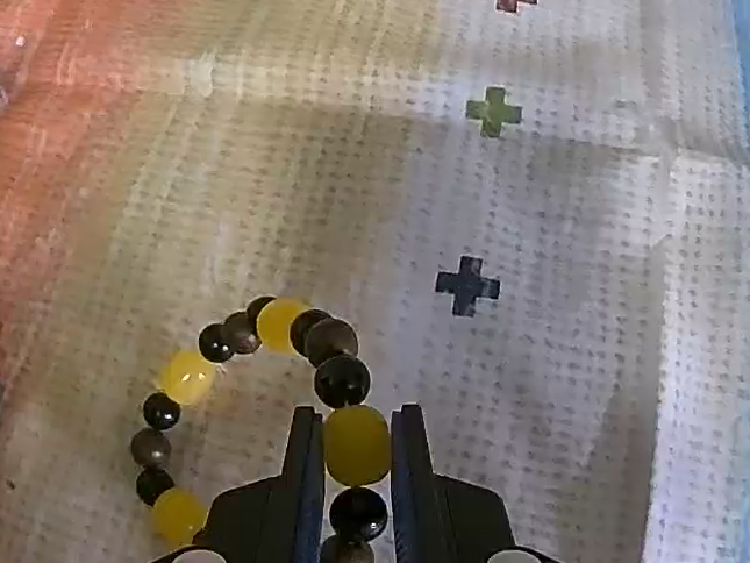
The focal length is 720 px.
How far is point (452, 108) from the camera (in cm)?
21.0
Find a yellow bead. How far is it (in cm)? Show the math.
Pixel: (354, 434)
Edges: (356, 405), (356, 485)
Span in the image = 485 − 405 = 80 px
Real span ≈ 1.4 cm
Depth = focal length × real span / span in the image = 720 × 1.4 / 80 = 12.6 cm
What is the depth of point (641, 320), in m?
0.178
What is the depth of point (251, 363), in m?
0.181
